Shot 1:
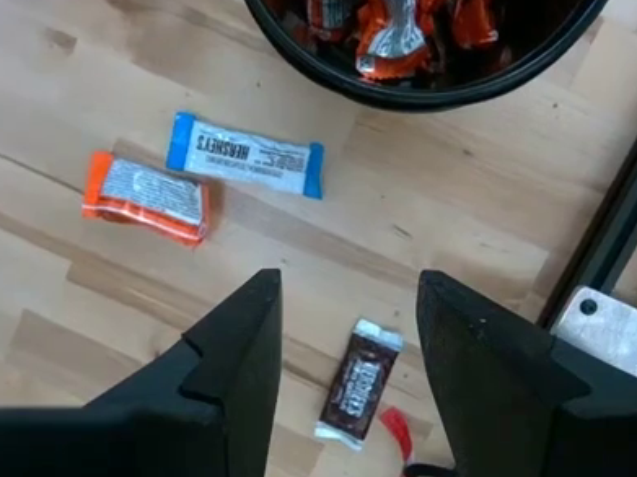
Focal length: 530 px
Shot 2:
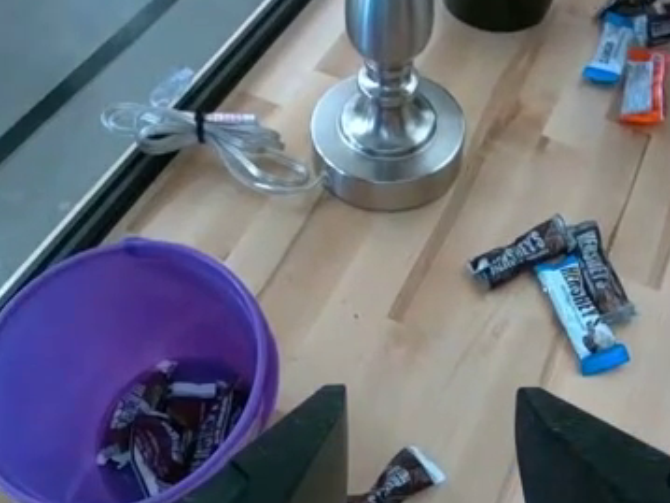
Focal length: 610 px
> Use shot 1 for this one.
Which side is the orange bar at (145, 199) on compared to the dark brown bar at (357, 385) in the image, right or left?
left
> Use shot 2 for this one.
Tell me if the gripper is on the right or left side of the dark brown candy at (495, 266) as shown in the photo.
left
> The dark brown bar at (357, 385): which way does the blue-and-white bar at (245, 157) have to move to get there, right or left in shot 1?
right
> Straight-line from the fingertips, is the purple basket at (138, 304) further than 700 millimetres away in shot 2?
no
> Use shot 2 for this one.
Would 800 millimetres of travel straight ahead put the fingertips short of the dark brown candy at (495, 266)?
no
